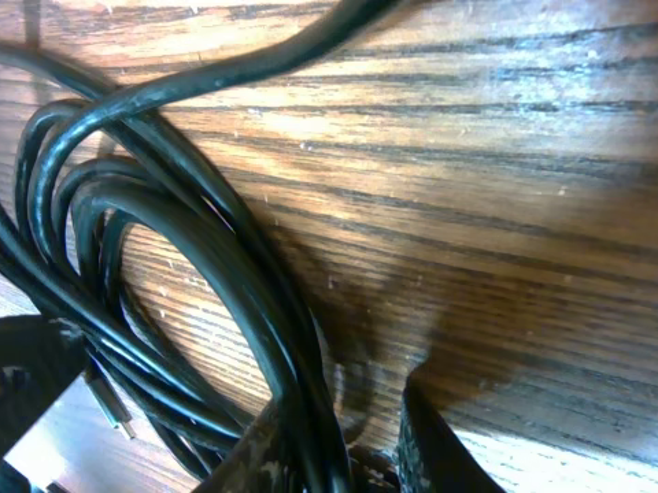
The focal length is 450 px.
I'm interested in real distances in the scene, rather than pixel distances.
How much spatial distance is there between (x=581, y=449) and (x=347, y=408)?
53 mm

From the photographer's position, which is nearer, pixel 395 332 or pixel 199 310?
pixel 395 332

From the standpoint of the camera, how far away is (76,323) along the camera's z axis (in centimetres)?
14.5

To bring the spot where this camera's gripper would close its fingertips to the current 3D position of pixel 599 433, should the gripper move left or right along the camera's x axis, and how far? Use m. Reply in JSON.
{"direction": "right", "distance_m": 0.039}

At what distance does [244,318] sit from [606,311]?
0.067 m

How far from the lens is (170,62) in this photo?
88 mm

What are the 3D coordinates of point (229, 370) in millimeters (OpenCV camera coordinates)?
(-29, 37, 134)

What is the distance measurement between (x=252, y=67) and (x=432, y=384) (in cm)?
6.9

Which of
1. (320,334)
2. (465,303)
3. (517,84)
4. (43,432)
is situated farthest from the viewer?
(43,432)

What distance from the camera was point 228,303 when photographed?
0.313ft

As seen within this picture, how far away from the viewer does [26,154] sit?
0.425 ft

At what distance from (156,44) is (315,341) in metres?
0.069

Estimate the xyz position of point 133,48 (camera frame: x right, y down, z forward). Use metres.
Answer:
(-0.039, -0.040, 0.092)

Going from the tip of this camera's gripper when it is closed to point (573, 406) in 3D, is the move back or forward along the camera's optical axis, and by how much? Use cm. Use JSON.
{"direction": "back", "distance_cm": 2.2}

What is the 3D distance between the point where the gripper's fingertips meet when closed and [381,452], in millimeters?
25

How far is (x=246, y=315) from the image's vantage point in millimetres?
94

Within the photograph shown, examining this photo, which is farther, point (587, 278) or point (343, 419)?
point (343, 419)

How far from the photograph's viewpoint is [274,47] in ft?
0.240

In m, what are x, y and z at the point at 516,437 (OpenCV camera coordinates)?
(0.036, 0.037, 0.084)

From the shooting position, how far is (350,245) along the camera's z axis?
0.084 m

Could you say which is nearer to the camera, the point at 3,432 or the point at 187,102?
the point at 187,102

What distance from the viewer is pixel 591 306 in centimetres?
6.3

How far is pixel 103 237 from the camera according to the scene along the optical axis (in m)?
0.127

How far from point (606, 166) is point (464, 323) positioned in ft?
0.118

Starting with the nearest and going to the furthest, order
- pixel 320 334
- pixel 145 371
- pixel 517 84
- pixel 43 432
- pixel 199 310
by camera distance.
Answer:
pixel 517 84 < pixel 320 334 < pixel 199 310 < pixel 145 371 < pixel 43 432

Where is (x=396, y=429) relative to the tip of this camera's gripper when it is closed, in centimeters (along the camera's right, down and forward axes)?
(0.9, 0.9, 0.9)
